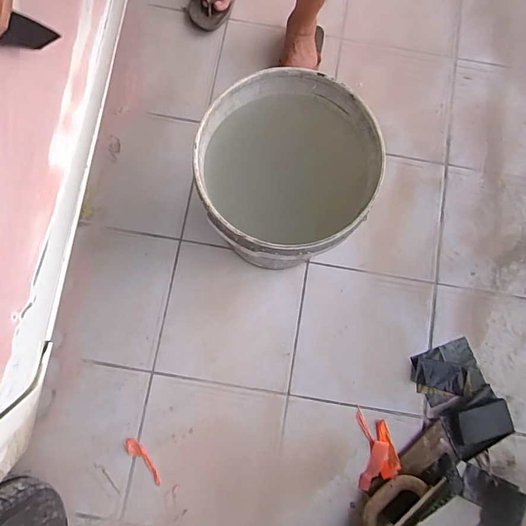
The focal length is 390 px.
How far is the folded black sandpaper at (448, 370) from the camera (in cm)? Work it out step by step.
Endpoints: (411, 380), (474, 355)
Physical span ~ 15.2 cm
Apparent span = sqrt((474 - 411)**2 + (380 - 355)**2) = 68 px
Depth = focal length * physical span / apparent span = 390 * 15.2 / 68 = 87.2 cm
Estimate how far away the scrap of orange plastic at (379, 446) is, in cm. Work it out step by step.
Endpoints: (358, 407), (362, 490)
Physical span ~ 18.0 cm
Apparent span = sqrt((362 - 358)**2 + (490 - 407)**2) = 83 px
Depth = focal length * physical span / apparent span = 390 * 18.0 / 83 = 84.6 cm
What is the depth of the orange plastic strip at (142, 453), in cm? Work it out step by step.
Endpoints: (125, 440), (160, 481)
Physical span ~ 11.6 cm
Apparent span = sqrt((160 - 125)**2 + (481 - 440)**2) = 54 px
Depth = focal length * physical span / apparent span = 390 * 11.6 / 54 = 83.8 cm
